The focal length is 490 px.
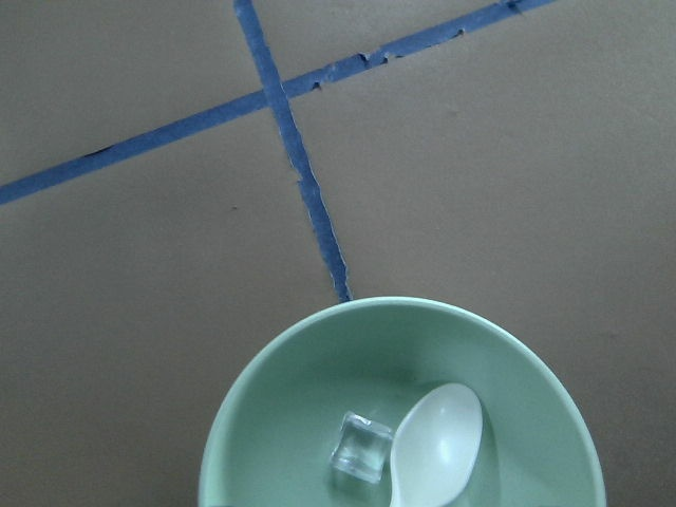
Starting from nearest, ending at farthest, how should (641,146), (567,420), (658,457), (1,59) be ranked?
(567,420), (658,457), (641,146), (1,59)

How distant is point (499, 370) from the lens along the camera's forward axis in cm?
19.4

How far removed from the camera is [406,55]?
9.77 inches

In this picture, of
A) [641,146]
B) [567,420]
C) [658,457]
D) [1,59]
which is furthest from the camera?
[1,59]

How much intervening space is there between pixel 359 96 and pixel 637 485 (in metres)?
0.219

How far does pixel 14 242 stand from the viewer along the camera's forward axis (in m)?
0.249

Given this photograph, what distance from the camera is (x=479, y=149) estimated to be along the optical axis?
0.238 metres

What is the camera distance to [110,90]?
25.7cm

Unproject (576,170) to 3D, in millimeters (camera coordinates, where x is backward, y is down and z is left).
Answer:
(-233, -39, -114)

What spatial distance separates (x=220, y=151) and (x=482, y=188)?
0.432 ft

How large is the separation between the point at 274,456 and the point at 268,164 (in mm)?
136

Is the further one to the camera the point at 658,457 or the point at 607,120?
the point at 607,120

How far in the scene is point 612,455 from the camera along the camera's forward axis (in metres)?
0.213

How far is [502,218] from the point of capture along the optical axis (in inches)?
9.12

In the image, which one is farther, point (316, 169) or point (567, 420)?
point (316, 169)

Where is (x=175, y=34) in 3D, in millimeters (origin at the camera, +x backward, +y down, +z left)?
(-259, -116, 86)

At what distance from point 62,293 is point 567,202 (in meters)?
0.250

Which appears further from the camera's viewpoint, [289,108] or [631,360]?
[289,108]

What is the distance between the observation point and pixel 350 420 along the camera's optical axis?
0.215m

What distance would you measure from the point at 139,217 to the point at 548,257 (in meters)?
0.200

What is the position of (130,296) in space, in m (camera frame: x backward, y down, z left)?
(-0.240, 0.022, 0.102)

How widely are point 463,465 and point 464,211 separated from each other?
0.113 m

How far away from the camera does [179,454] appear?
0.226 m
